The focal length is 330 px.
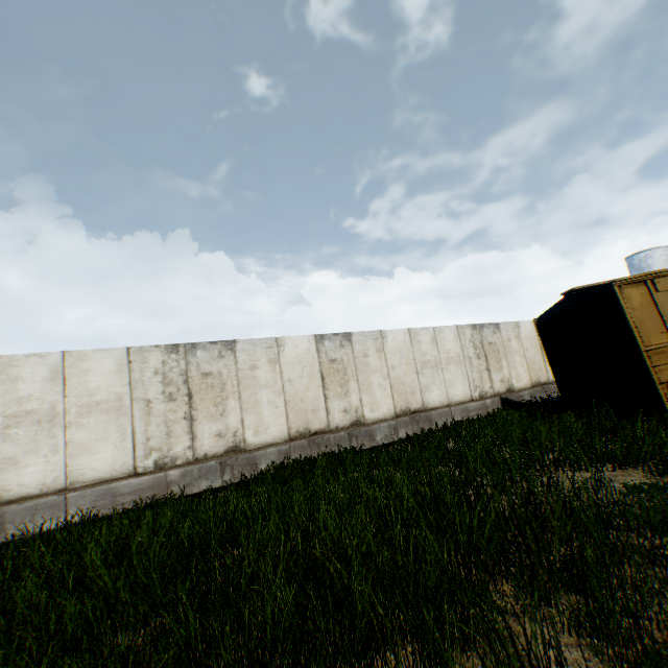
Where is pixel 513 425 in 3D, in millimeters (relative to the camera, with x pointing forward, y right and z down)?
(9258, 4962, 2531)

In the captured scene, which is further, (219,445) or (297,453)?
(297,453)

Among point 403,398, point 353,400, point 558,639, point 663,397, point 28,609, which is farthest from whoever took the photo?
point 403,398

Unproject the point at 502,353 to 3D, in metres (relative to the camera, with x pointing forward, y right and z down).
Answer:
(13.96, 7.05, 0.81)

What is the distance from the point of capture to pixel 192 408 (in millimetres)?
8328

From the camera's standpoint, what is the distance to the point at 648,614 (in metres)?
2.53

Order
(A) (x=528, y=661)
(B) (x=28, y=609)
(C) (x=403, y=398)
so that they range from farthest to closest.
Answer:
1. (C) (x=403, y=398)
2. (B) (x=28, y=609)
3. (A) (x=528, y=661)

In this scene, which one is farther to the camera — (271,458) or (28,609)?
(271,458)

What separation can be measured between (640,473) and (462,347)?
7.71m

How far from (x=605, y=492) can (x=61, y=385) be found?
1011cm

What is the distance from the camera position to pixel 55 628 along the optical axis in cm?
323

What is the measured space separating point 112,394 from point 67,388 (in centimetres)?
85

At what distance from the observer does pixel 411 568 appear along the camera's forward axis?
3.23 m

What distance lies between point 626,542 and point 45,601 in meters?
6.05

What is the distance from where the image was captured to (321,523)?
4273 millimetres

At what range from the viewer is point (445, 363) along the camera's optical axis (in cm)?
1241

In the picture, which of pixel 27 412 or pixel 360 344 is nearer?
pixel 27 412

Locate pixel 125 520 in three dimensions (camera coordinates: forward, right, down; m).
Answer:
(5.75, -3.59, 3.21)

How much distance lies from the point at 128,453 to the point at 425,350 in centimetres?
941

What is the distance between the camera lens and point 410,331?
1199 centimetres

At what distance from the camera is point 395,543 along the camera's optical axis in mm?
3486

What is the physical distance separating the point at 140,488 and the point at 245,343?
4.12 metres

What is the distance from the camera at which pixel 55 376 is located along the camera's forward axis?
7.27 metres
